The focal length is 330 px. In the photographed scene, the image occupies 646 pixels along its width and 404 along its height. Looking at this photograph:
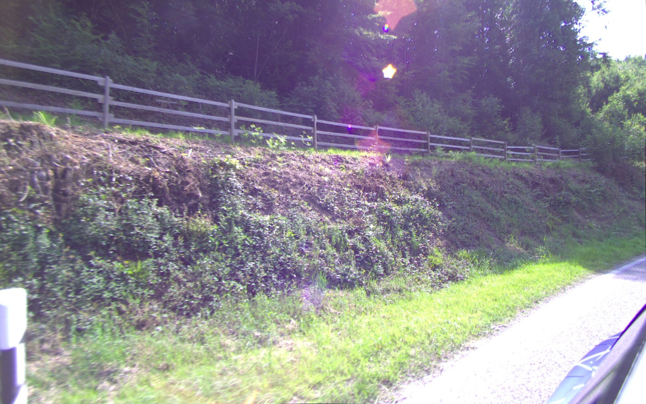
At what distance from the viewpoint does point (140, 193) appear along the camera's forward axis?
5315 mm

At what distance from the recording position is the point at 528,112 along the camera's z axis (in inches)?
1061

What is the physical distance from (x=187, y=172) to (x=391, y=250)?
456 cm

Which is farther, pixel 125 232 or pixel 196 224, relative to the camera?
pixel 196 224

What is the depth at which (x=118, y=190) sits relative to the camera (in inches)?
204

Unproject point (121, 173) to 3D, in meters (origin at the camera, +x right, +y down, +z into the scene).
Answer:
(-3.07, -0.36, 5.20)

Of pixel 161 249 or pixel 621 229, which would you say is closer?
pixel 161 249

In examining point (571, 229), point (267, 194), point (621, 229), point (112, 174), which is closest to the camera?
point (112, 174)

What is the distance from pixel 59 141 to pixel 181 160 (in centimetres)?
174

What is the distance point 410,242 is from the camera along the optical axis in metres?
8.45

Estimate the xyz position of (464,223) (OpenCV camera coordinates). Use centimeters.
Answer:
(423, 70, 969)

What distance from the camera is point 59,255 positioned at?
13.6 feet

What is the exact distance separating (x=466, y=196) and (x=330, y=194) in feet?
18.0

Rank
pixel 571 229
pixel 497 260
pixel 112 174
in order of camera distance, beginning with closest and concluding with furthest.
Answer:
1. pixel 112 174
2. pixel 497 260
3. pixel 571 229

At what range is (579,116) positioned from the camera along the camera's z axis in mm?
32610

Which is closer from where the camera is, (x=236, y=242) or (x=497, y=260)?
(x=236, y=242)

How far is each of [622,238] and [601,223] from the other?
3234mm

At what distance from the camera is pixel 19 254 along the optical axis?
3911 millimetres

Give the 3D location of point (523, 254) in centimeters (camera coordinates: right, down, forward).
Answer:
(562, 149, 915)

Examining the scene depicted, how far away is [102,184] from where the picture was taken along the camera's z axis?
5.02 m

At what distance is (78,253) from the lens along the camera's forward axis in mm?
4294

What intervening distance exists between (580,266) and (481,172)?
6.29 metres

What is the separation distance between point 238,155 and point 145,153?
6.07 feet
